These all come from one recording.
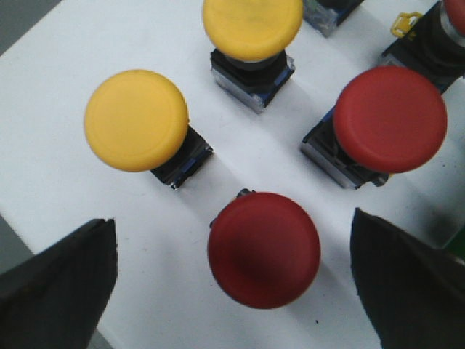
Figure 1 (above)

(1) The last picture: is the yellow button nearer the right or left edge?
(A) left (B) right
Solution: A
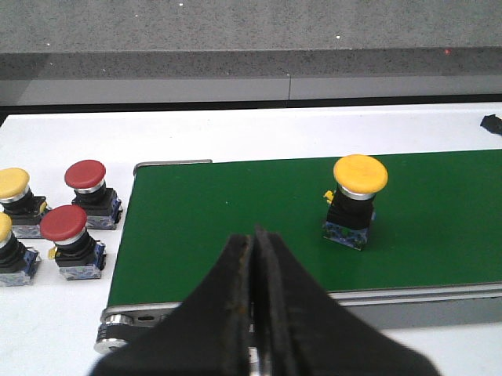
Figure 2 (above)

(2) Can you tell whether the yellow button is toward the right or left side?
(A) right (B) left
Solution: A
